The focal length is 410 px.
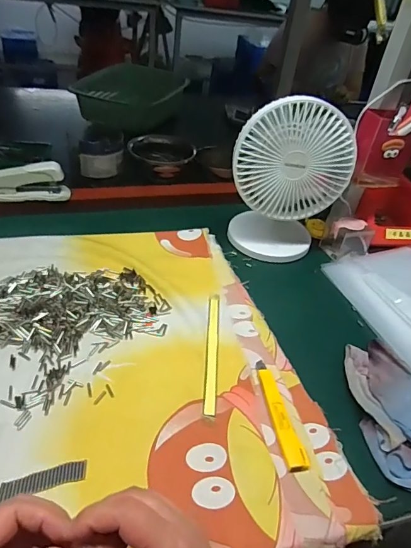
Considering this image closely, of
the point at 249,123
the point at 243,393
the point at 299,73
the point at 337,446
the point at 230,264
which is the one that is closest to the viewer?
the point at 337,446

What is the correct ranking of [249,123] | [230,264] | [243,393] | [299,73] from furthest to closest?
1. [299,73]
2. [230,264]
3. [249,123]
4. [243,393]

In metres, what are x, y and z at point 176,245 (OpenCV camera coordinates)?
(-0.045, -0.044, 0.638)

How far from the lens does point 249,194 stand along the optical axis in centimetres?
58.9

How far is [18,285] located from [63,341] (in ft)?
0.384

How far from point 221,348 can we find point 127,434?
149 mm

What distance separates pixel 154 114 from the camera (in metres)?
0.968

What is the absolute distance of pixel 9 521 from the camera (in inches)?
10.08

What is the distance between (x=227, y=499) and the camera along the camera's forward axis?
350mm

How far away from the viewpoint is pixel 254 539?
328 mm

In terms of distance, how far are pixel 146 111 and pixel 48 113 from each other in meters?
0.324

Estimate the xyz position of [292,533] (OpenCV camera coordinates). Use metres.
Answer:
(0.072, 0.215, 0.332)

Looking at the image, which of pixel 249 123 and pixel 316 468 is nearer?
pixel 316 468

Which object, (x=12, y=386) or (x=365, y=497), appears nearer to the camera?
(x=365, y=497)

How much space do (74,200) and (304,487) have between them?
0.540m

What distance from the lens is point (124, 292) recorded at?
0.540m

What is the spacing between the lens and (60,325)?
48.2 centimetres

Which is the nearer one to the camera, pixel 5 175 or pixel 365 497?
pixel 365 497

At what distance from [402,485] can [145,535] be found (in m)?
0.256

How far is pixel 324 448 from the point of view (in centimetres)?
39.6

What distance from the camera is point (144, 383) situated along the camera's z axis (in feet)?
1.435

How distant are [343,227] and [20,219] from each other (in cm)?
51.5

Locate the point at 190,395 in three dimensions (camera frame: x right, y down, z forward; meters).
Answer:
(-0.016, 0.128, 0.428)
